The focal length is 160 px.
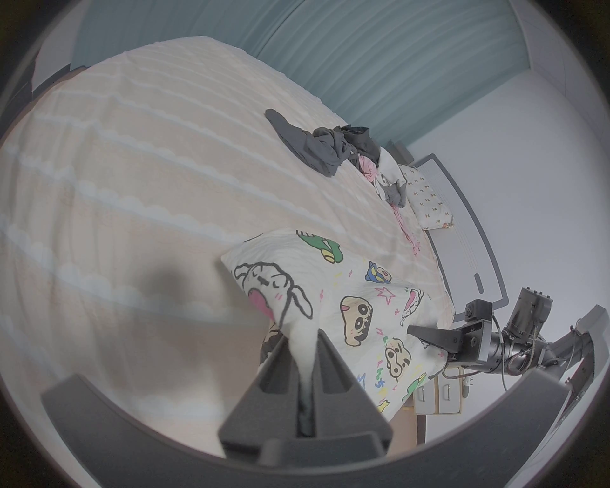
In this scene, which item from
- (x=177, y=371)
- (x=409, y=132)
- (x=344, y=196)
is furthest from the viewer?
(x=409, y=132)

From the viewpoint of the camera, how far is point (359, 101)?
1087 mm

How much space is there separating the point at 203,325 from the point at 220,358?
0.101 ft

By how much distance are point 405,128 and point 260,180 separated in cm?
196.0

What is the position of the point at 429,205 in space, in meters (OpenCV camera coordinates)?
(0.987, -0.305, 1.083)

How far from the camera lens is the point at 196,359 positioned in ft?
0.318

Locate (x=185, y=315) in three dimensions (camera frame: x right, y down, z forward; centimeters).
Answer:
(-9.4, 5.7, 10.7)

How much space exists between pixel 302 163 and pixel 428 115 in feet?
6.165

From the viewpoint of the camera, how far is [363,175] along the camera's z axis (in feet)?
1.915

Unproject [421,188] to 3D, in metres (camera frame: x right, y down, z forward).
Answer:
(0.995, -0.467, 1.170)

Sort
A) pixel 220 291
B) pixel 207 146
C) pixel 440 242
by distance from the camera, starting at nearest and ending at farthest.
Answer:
pixel 220 291 → pixel 207 146 → pixel 440 242

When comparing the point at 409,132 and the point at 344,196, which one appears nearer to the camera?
the point at 344,196

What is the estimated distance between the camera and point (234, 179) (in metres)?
0.193

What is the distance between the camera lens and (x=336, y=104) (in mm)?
1112

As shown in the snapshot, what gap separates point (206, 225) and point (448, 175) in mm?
1807

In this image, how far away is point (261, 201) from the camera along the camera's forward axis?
0.208 meters

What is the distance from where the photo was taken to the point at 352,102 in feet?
3.590

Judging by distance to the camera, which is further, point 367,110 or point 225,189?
point 367,110

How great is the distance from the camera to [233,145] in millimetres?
216

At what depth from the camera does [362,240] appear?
34.6 cm

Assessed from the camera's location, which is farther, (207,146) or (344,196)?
(344,196)

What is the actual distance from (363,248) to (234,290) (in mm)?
272

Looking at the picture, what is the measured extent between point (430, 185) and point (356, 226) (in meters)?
1.463
